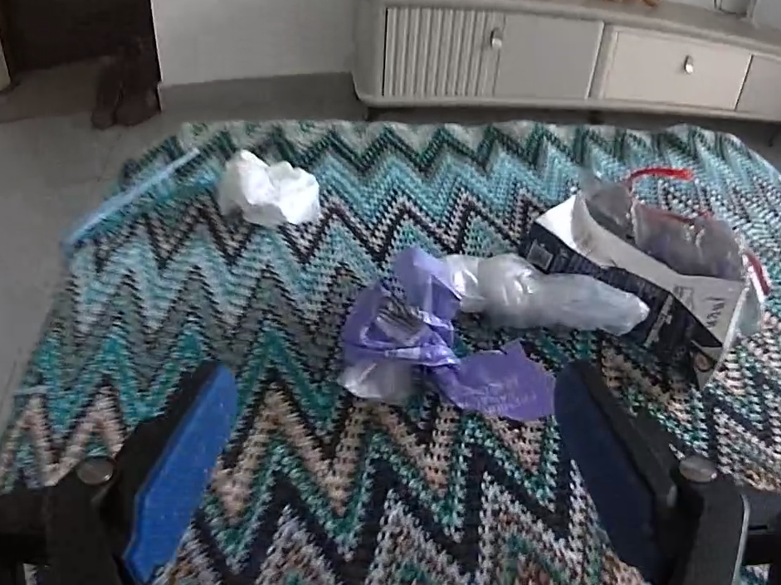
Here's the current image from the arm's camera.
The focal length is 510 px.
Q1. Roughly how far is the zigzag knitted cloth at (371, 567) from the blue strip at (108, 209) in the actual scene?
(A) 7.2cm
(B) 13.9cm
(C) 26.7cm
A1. (C) 26.7cm

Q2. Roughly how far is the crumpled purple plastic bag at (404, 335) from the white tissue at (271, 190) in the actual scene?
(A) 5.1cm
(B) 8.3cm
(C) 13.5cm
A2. (C) 13.5cm

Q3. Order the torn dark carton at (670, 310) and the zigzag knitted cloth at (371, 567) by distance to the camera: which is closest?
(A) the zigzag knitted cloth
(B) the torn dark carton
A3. (A) the zigzag knitted cloth

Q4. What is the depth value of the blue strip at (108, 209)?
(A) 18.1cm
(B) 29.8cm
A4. (B) 29.8cm

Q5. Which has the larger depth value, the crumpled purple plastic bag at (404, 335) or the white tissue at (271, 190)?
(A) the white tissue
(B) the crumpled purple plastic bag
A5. (A) the white tissue

